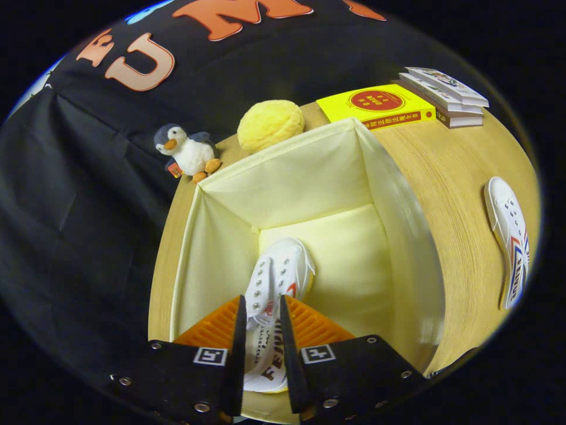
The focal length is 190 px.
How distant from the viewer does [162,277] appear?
0.398 meters

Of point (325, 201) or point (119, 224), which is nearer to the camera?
point (325, 201)

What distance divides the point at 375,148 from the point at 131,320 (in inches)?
42.39

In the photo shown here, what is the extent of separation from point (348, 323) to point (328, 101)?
1.744 feet

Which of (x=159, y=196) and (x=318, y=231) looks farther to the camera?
(x=159, y=196)

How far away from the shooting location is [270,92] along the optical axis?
1.768 ft

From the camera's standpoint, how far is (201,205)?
20.5cm

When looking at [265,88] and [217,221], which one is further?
[265,88]

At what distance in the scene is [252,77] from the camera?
48.2 centimetres

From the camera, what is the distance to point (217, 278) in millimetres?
192

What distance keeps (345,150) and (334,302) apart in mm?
203

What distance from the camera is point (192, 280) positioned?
16.0 cm

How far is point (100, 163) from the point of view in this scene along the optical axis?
1.812 ft

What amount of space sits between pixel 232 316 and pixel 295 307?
43 millimetres

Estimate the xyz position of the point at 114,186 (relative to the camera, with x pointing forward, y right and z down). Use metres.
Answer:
(0.645, -0.776, -0.152)

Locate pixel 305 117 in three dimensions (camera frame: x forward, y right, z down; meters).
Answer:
(0.479, 0.070, -0.302)

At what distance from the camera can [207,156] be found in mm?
490

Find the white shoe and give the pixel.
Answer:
(276, 284)

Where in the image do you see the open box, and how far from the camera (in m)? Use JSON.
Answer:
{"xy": [406, 235], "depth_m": 0.118}
